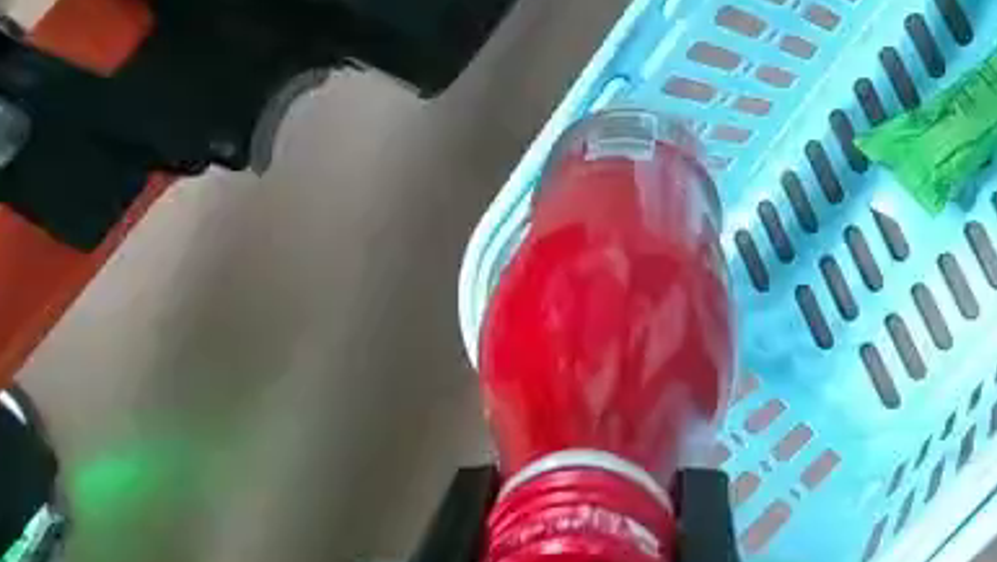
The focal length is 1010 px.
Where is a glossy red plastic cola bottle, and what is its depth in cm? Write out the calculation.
Position in the image: (607, 322)
Endpoints: (488, 408), (716, 418)
Span in pixels = √((716 - 488)² + (418 - 408)²) = 228 px
Real span ≈ 3.8 cm
Depth = focal length × real span / span in pixels = 1010 × 3.8 / 228 = 16.8 cm
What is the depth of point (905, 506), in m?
0.423
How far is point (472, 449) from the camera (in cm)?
65.7
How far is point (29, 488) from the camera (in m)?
0.281
